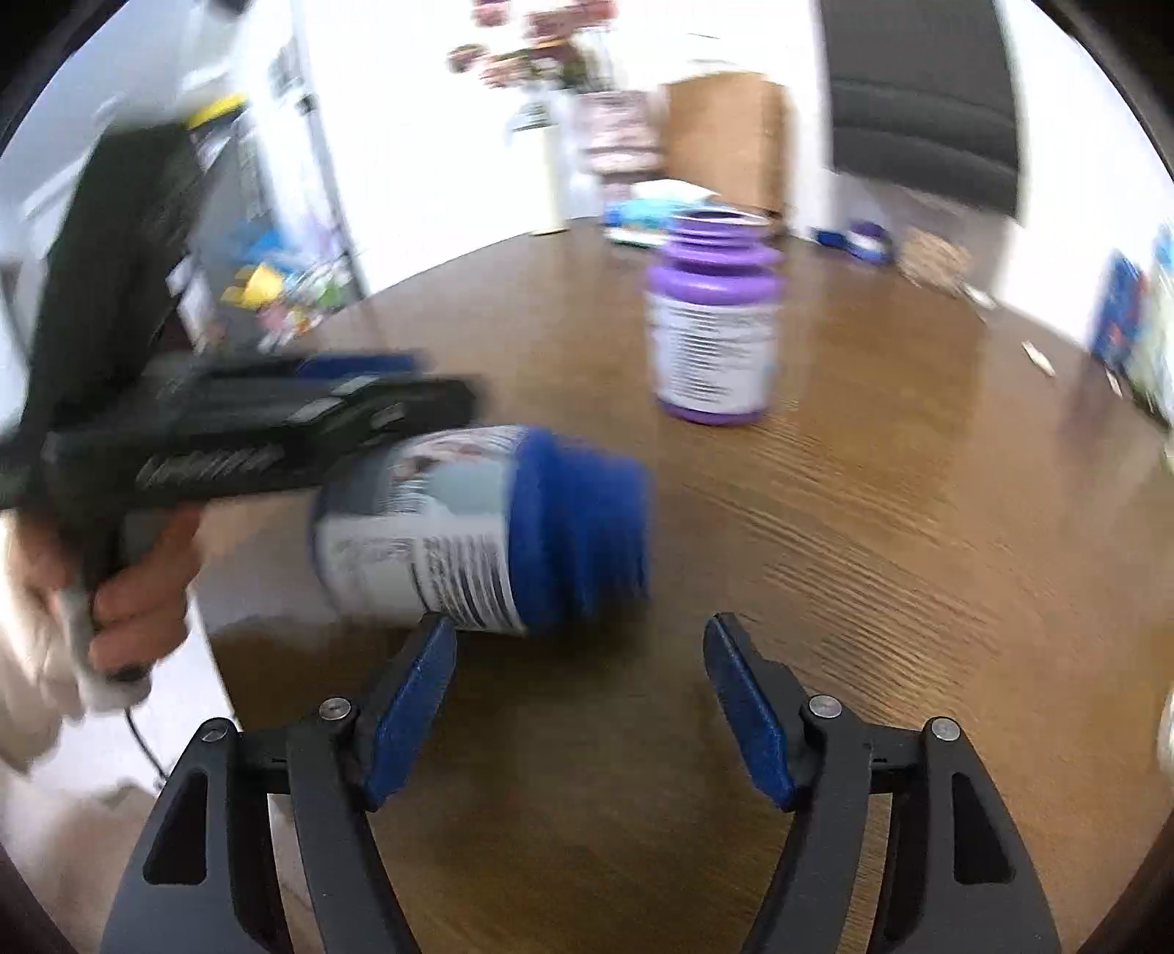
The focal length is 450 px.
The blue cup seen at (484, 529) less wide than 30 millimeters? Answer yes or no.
No

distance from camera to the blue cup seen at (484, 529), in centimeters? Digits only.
11.2

